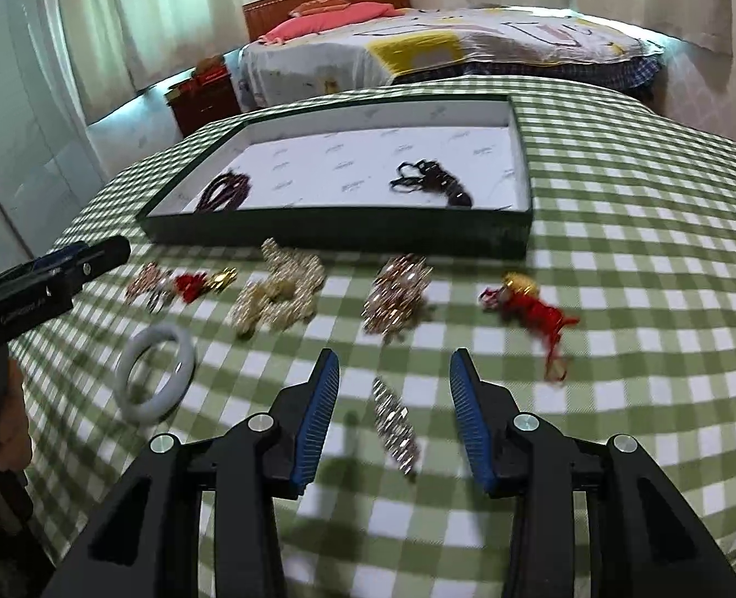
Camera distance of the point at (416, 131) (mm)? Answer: about 317 mm
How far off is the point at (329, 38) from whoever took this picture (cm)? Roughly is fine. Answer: about 74 cm
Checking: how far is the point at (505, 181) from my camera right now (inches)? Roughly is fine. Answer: about 9 in
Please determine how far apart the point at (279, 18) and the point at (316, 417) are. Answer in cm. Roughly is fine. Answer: about 275 cm
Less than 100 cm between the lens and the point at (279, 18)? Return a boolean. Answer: false
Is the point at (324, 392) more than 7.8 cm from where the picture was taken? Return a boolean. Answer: true
